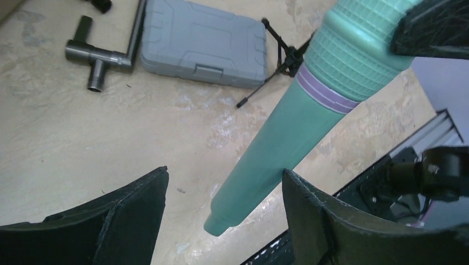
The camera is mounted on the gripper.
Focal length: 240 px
[request] Left or right: which way must the jaws travel to line up with the grey case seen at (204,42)? Tell me briefly.
[reply] Measured against the claw, the grey case lies left.
